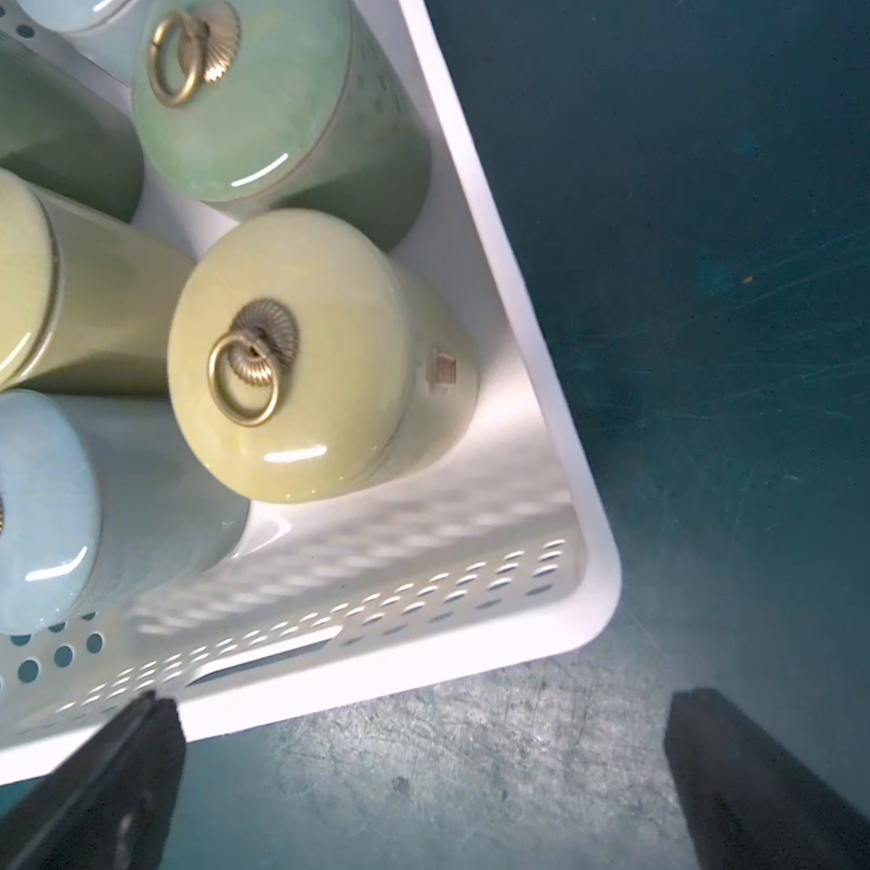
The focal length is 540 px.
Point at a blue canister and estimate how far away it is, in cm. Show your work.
Position in the image: (82, 509)
Edge pixels: (48, 396), (118, 602)
Apparent size = √((118 - 48)² + (602 - 396)²) = 218 px
True size ≈ 7.2 cm
Depth = focal length · true size / apparent size = 540 · 7.2 / 218 = 17.8 cm
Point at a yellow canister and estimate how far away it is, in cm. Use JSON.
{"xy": [39, 294], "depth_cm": 18.0}
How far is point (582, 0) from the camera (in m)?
0.217
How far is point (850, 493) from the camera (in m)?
0.186
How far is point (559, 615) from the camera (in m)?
0.133
